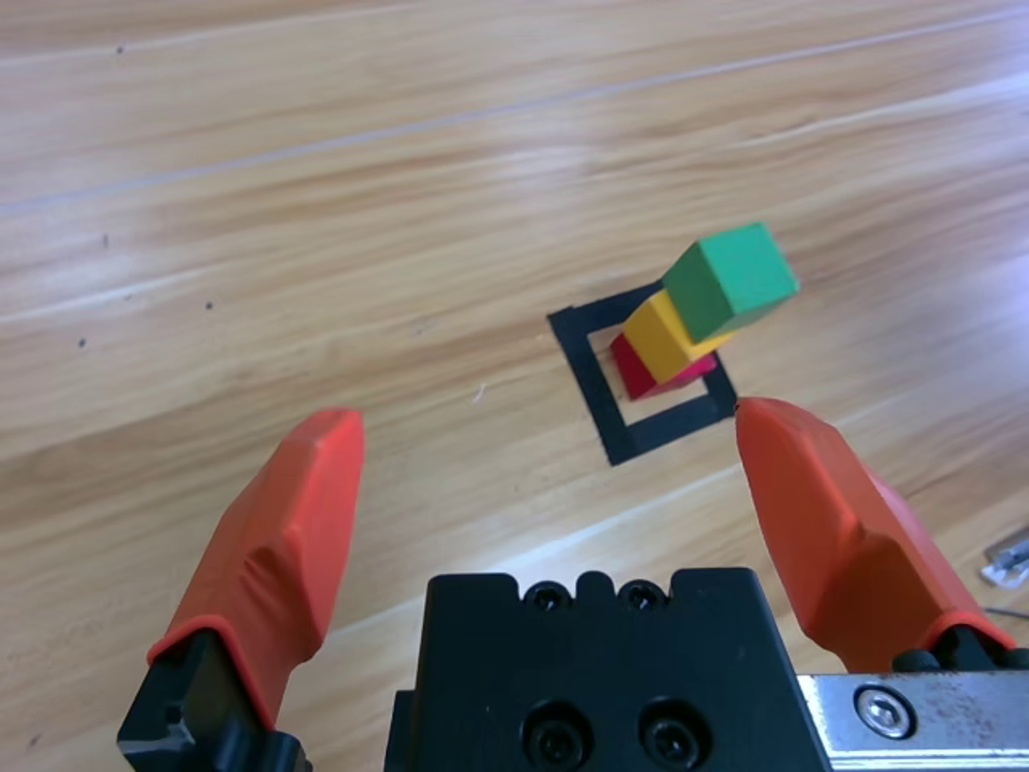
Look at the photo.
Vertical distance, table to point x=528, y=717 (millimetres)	285
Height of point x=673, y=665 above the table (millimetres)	285
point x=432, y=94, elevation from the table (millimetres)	0
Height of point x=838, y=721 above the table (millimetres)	287
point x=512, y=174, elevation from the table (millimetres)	0
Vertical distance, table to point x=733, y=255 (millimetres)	117
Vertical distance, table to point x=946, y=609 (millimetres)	280
